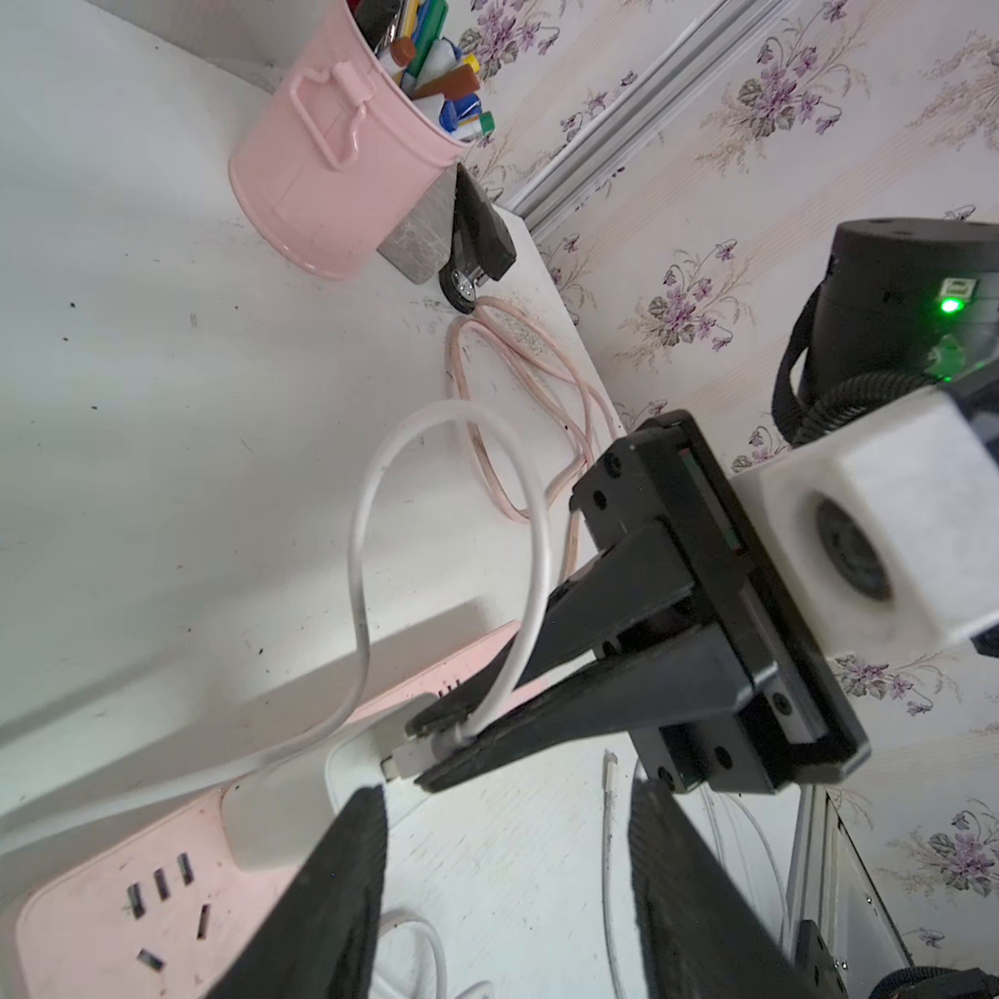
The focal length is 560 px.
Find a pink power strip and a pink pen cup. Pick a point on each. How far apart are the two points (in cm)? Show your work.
Pink power strip: at (131, 927), depth ≈ 14.6 cm
Pink pen cup: at (343, 154), depth ≈ 29.3 cm
Gap across the image ≈ 27.1 cm
Depth gap = 29.3 - 14.6 = 14.7 cm
Total distance = √(gap across the image² + depth gap²) = √(27.1² + 14.7²) = 30.8 cm
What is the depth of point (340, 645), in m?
0.26
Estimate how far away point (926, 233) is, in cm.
16.2
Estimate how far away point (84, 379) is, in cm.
21.9
